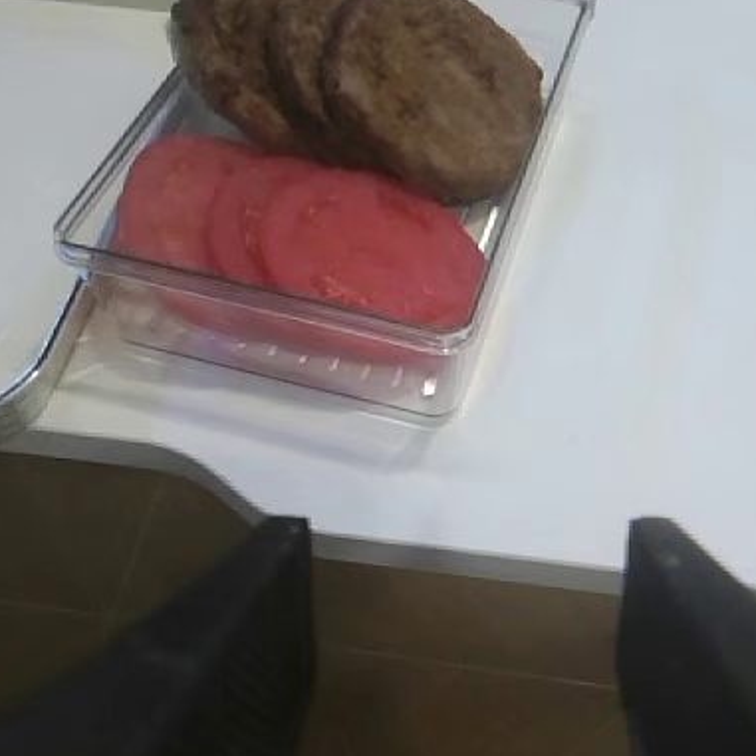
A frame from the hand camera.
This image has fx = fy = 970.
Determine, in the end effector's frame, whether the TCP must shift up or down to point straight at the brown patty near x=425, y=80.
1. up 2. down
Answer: 1
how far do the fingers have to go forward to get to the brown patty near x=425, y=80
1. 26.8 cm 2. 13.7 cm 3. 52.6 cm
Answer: 1
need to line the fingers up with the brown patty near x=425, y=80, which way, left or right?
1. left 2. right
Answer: 1
